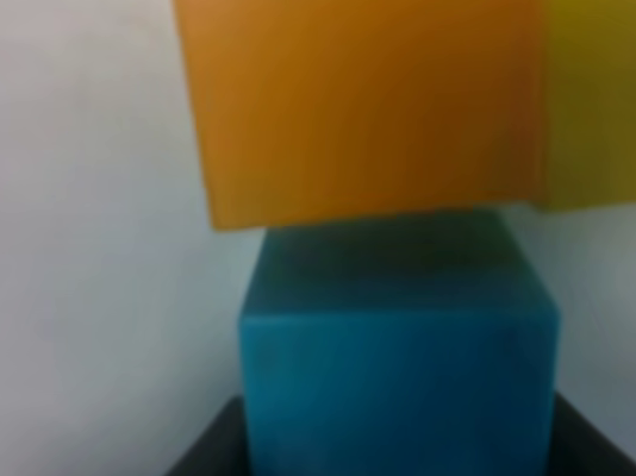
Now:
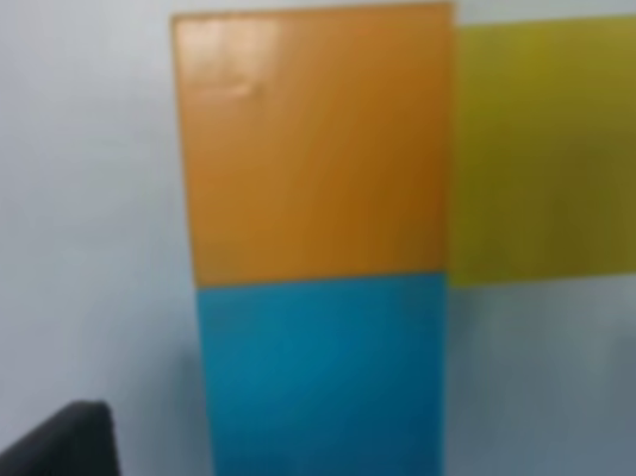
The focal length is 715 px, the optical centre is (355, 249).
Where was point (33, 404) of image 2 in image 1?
out of view
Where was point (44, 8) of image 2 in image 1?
out of view
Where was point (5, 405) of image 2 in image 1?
out of view
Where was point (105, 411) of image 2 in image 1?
on the gripper
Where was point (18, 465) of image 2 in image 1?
on the gripper
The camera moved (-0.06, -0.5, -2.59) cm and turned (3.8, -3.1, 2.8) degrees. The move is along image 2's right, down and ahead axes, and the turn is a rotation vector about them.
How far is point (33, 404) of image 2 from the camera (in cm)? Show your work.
In image 1: out of view, so can't triangulate
Depth by eye ≈ 16.3 cm
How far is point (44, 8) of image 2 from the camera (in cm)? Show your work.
In image 1: out of view, so can't triangulate
Depth by eye ≈ 14.4 cm
